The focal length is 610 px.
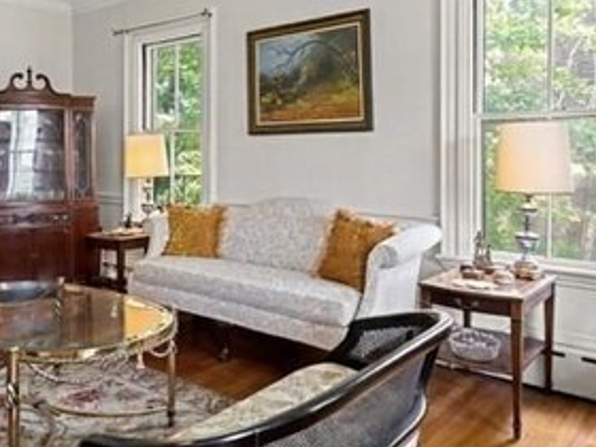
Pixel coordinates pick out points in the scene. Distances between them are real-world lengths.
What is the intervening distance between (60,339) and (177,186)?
9.40 feet

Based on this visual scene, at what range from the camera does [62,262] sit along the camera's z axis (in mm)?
4892

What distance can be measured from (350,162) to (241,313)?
1.23m

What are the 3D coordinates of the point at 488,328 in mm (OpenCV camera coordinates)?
(1022, 567, 3569)

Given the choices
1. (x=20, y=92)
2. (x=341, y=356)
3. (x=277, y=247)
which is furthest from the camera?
(x=20, y=92)

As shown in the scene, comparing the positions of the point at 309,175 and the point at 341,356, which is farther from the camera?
the point at 309,175

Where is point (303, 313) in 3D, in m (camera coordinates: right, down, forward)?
(0.01, 0.46, 3.24)

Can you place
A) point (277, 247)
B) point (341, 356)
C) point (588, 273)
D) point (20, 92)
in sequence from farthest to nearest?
1. point (20, 92)
2. point (277, 247)
3. point (588, 273)
4. point (341, 356)

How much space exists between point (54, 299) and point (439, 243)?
215cm

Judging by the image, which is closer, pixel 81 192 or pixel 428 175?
pixel 428 175

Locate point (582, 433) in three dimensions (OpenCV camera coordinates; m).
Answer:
(1.21, 0.90, 2.92)

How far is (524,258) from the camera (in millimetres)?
3268

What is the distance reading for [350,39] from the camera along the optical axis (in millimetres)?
3924

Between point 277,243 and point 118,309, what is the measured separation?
1334 millimetres

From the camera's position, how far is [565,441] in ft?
9.25

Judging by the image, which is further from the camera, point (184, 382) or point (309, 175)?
point (309, 175)

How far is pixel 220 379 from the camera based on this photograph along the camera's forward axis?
335cm

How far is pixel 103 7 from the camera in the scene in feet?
17.5

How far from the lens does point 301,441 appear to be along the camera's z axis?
4.69ft

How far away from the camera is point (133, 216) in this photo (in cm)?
522

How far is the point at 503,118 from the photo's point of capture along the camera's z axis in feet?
11.4

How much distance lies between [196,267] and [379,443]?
228cm

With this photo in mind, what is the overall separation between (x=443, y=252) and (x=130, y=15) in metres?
3.38
